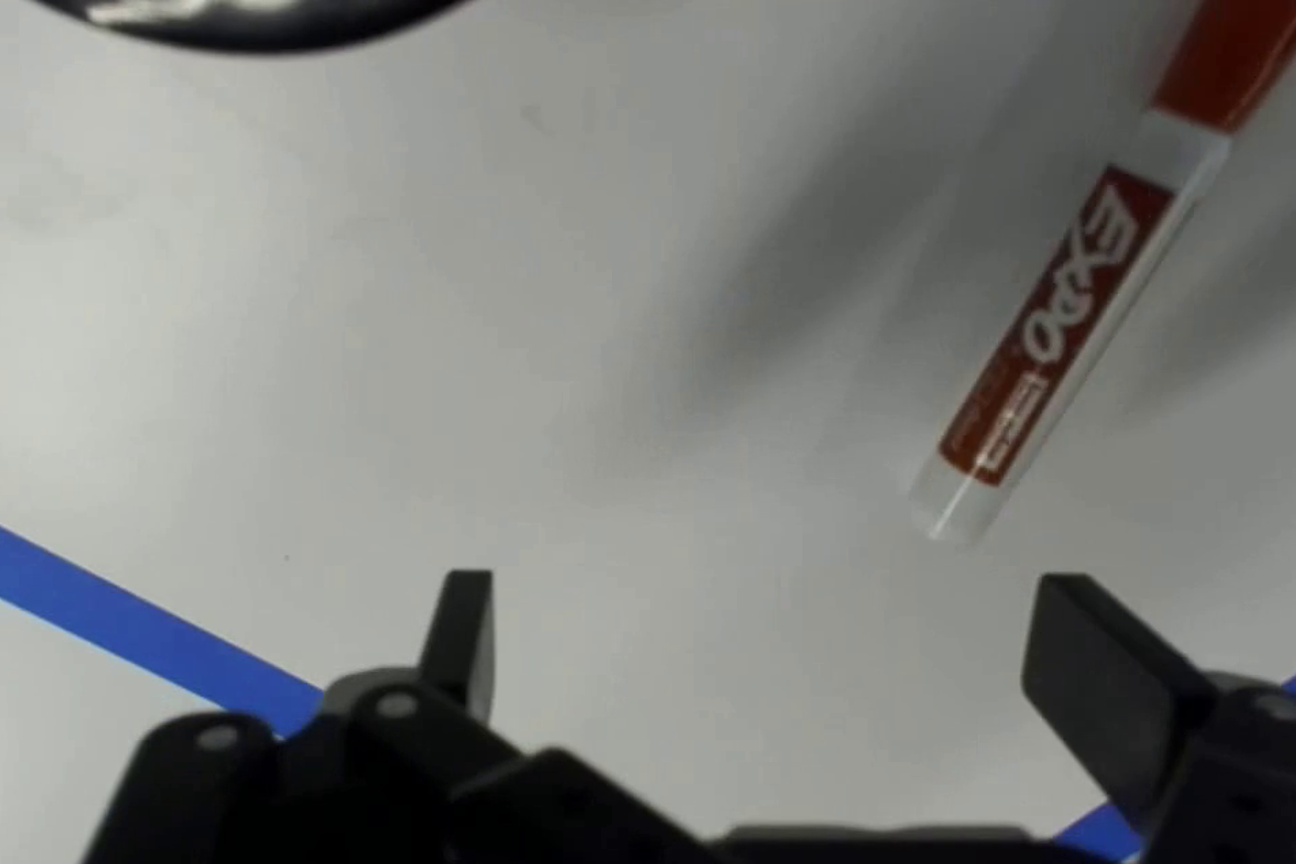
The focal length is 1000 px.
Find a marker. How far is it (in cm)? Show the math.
Location: (1152, 206)
Opposite edges: (1069, 227), (1147, 278)
Size in pixels = sqrt((1147 - 1069)**2 + (278 - 227)**2) = 93 px
Real size ~ 1.9 cm
Distance = focal length * real size / size in pixels = 1000 * 1.9 / 93 = 20.4 cm
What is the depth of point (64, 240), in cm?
21.1
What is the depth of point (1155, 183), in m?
0.189
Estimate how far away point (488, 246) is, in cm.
20.5
